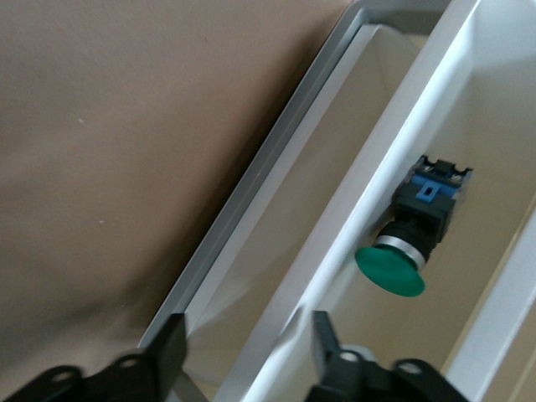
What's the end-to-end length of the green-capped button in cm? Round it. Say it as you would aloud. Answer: four centimetres
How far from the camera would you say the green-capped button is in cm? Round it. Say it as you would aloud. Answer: seventeen centimetres
